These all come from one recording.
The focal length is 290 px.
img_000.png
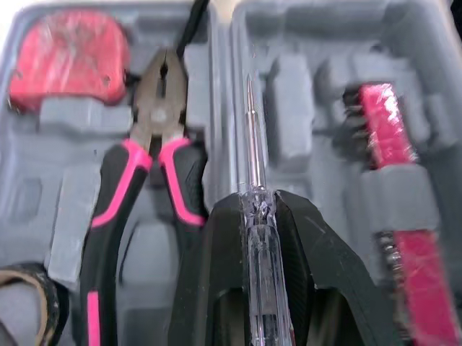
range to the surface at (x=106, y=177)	128 mm
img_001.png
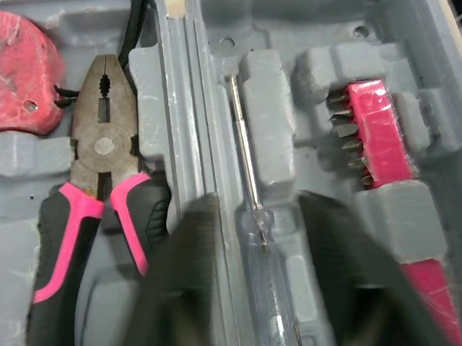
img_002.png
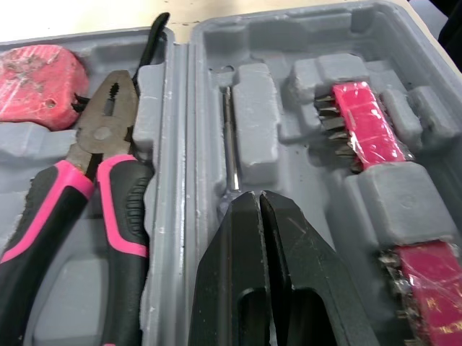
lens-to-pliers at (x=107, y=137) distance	122 mm
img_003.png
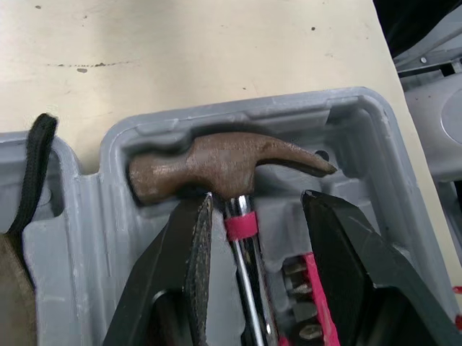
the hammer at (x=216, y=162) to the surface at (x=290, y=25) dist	89 mm
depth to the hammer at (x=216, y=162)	103 mm
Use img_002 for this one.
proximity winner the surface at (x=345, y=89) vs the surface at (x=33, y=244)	the surface at (x=33, y=244)
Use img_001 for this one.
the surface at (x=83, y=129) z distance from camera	115 mm
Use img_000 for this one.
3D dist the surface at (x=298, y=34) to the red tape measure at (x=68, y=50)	132 mm
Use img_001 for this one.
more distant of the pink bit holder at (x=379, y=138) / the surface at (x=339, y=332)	the pink bit holder at (x=379, y=138)
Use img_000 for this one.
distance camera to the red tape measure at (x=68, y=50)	153 mm
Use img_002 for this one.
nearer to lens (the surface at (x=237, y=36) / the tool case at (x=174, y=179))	the tool case at (x=174, y=179)
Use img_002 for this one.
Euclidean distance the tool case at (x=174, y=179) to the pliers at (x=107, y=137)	40 mm
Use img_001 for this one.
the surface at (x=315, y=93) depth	124 mm
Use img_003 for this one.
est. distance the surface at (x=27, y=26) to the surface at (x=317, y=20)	138 mm
